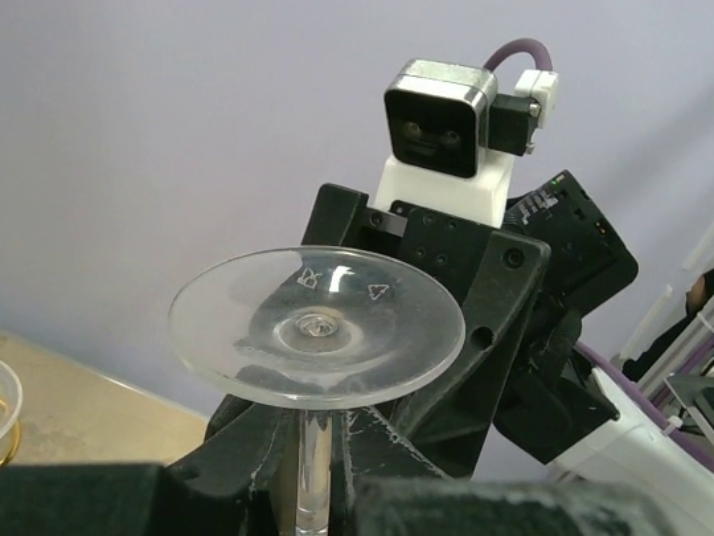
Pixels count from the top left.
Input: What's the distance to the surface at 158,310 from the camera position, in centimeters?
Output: 71.2
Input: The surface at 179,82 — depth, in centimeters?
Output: 58.7
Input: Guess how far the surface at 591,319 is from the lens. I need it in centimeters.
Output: 70.3
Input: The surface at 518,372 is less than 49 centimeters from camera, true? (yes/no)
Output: Yes.
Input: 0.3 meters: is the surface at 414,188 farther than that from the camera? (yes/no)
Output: No.
